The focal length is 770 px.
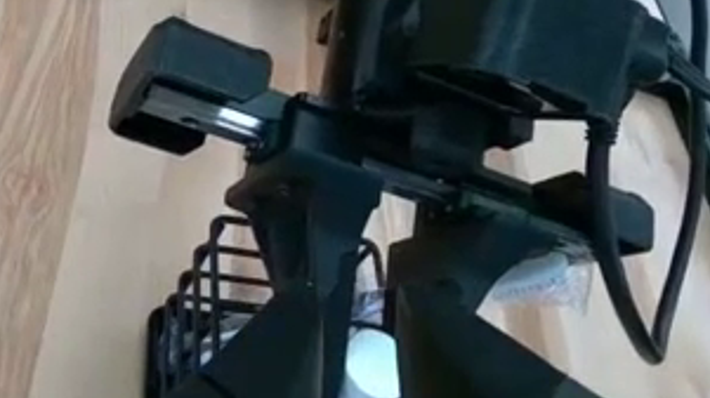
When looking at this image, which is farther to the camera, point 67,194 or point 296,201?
point 67,194

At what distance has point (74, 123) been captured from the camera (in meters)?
0.41

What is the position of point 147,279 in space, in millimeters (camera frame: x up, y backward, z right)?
(-41, -381, -105)

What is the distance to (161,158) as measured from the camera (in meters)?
0.43

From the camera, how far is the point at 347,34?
24.2cm

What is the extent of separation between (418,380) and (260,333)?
0.02 m

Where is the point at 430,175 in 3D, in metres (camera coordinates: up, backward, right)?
(0.008, -0.246, 0.023)

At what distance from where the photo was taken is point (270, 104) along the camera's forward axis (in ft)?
0.75

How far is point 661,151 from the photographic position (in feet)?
2.20

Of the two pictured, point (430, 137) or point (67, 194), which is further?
point (67, 194)

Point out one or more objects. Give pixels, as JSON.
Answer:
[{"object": "holder", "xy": [204, 300]}]

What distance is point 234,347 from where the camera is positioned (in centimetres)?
8.1

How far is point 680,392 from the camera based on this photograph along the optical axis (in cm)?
51.1

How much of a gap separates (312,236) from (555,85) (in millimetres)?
77

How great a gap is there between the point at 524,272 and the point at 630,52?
9.1cm

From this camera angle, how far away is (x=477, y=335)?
87mm

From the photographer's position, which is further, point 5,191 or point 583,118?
point 5,191
